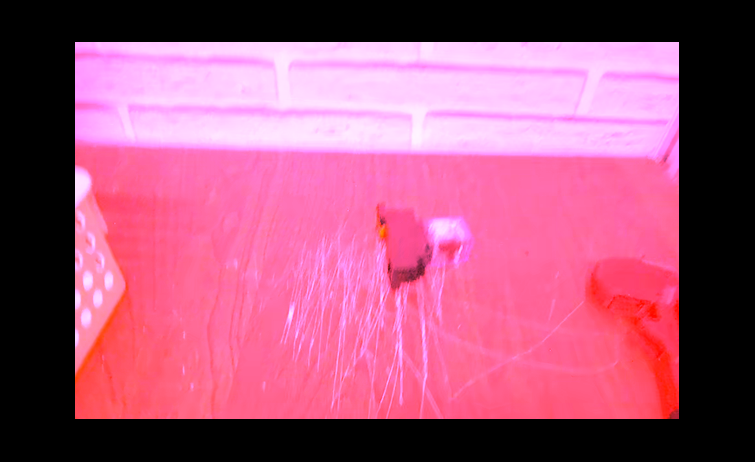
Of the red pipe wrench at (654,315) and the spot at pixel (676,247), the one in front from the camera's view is the red pipe wrench at (654,315).
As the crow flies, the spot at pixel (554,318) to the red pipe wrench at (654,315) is 0.065 m.
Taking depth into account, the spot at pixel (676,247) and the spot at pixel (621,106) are 0.189 m apart.
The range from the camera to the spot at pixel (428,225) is 0.342 m.
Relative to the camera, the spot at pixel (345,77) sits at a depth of 0.466 m.
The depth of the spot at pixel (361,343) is 0.275 m.
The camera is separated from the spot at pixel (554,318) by 0.290 m.
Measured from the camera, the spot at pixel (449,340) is 0.277 m away.
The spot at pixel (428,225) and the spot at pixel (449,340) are 0.095 m apart.
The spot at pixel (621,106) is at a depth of 0.473 m.
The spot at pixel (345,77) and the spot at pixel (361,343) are 0.285 m apart.
